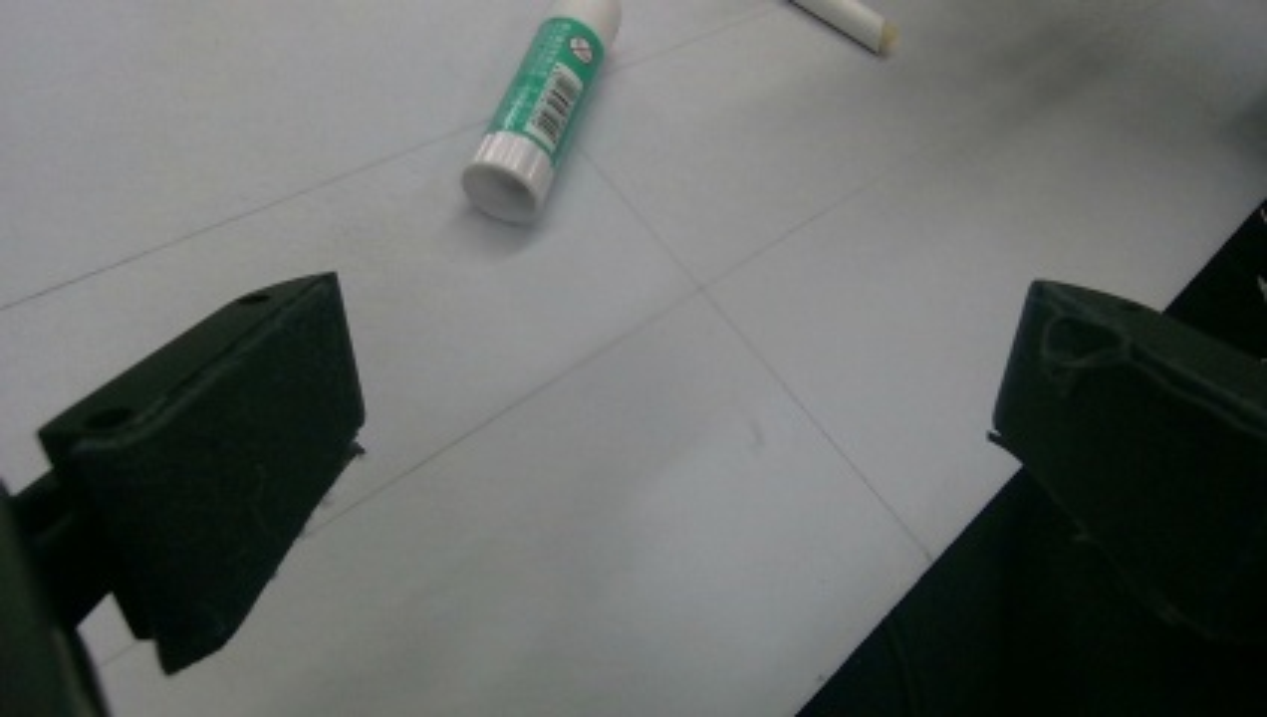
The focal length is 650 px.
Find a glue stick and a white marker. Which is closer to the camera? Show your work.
Glue stick: at (509, 177), depth: about 18.9 cm
White marker: at (883, 37), depth: about 27.9 cm
Comparison: 18.9 < 27.9
Closer to the camera: glue stick
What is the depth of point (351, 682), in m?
0.145
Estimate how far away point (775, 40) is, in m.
0.275
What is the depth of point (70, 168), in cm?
18.3
